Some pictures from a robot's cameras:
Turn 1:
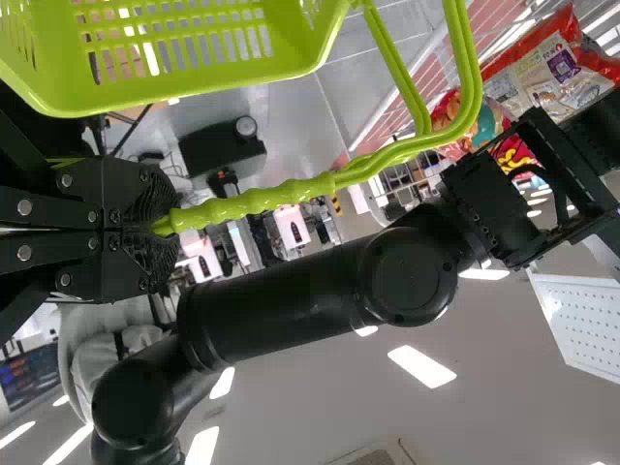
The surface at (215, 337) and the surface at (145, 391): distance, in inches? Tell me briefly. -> ~2.7 inches
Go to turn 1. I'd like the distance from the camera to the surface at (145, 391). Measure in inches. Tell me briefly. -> 11.8 inches from the camera.
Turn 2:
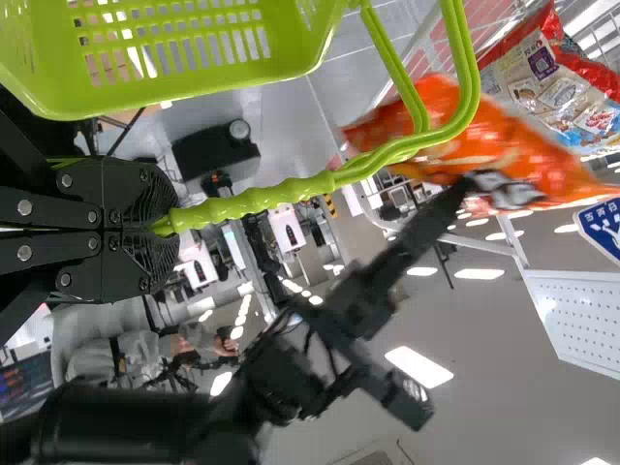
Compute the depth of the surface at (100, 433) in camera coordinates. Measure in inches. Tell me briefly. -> Approximately 13.3 inches.
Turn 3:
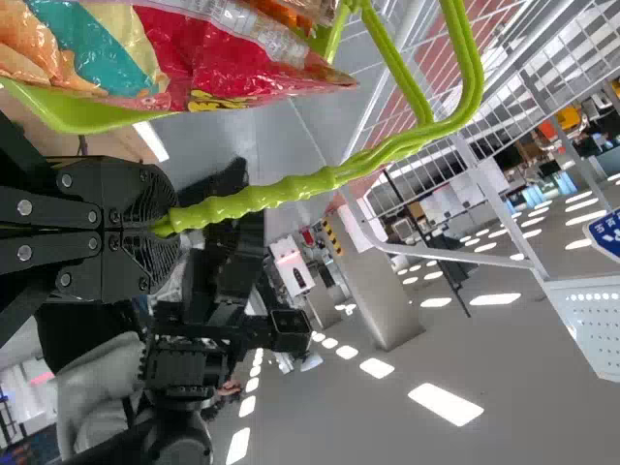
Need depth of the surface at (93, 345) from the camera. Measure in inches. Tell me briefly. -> The surface at (93, 345) sits about 53.6 inches away.
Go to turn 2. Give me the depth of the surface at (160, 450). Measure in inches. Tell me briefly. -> Estimated at 13.1 inches.
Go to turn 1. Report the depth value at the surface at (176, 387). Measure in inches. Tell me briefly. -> About 12.0 inches from the camera.
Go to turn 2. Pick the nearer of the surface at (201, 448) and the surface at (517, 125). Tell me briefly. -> The nearer one is the surface at (517, 125).
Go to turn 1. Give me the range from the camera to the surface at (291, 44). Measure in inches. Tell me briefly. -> Depth: 12.9 inches.
